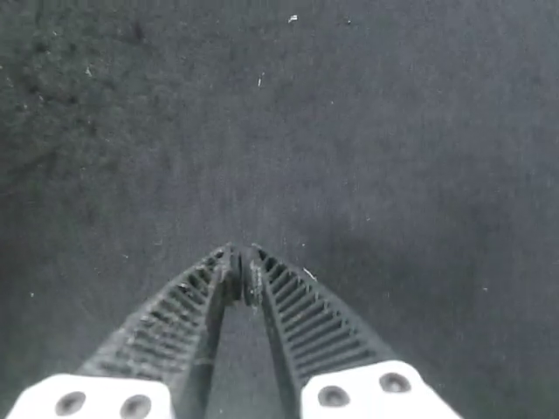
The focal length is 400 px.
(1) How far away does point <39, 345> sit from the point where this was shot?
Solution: Its depth is about 168 mm.
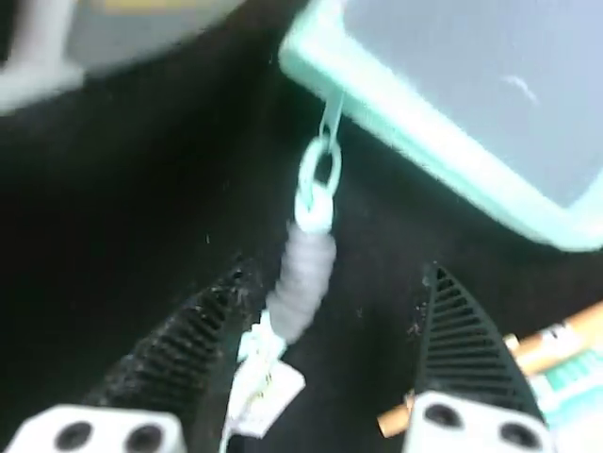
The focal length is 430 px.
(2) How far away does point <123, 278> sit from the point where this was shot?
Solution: Its depth is about 149 mm.
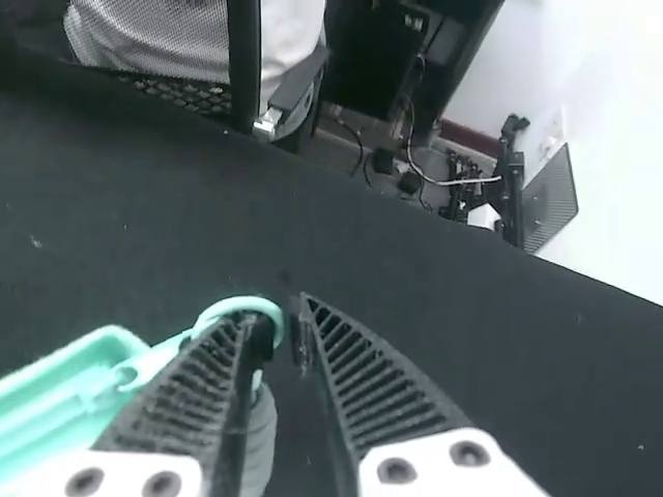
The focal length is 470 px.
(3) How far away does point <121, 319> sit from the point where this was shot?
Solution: Its depth is about 326 mm.
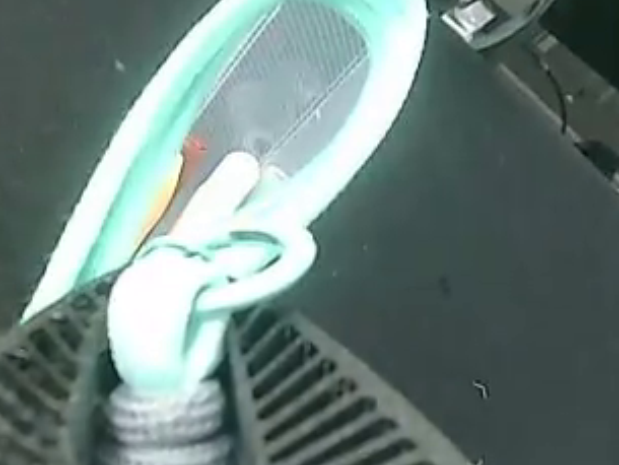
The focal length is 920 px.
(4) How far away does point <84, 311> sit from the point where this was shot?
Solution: Its depth is about 115 mm.
